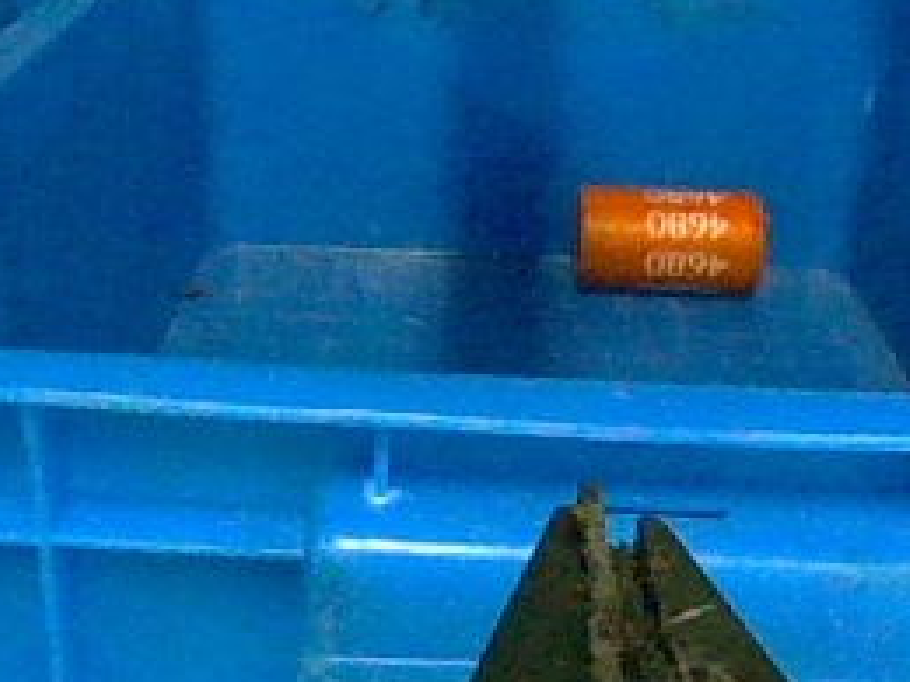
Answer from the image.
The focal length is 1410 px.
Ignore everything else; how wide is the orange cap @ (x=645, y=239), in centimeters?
around 4.3 centimeters
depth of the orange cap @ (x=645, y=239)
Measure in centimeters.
around 59.1 centimeters
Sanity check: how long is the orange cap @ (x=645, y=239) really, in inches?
around 3.1 inches
